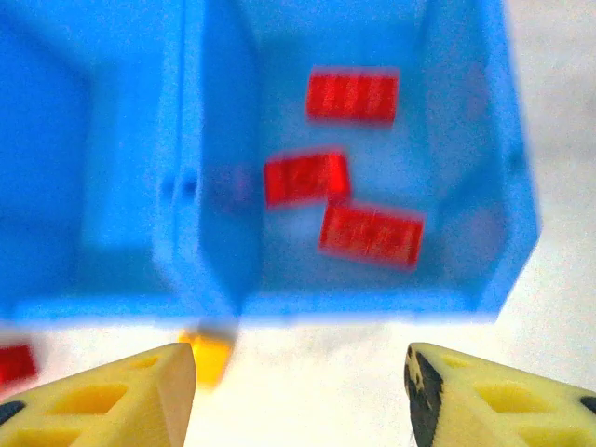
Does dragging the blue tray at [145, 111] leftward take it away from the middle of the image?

yes

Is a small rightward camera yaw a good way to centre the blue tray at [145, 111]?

no

